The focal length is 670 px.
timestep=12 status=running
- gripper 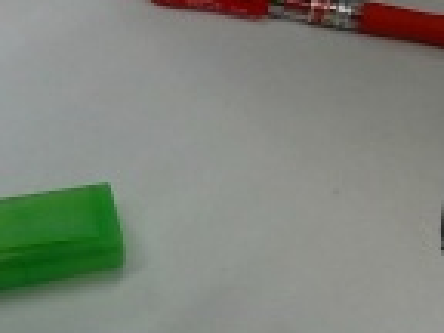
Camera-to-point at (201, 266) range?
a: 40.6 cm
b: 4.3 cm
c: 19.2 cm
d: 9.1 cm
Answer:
c
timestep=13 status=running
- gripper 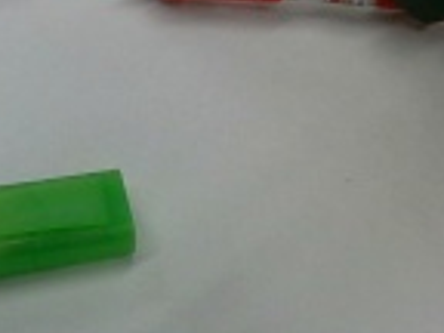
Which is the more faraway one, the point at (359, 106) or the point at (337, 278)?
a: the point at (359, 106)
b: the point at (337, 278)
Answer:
a
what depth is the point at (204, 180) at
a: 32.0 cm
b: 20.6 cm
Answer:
b
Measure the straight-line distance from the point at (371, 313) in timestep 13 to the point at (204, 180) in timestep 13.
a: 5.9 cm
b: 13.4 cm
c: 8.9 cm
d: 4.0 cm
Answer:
a
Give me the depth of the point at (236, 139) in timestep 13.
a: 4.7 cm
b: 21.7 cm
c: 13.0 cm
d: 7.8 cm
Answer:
b
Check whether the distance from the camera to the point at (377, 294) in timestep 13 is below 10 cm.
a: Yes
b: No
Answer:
b
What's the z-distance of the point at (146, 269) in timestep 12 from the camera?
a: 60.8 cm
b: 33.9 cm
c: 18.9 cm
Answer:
c
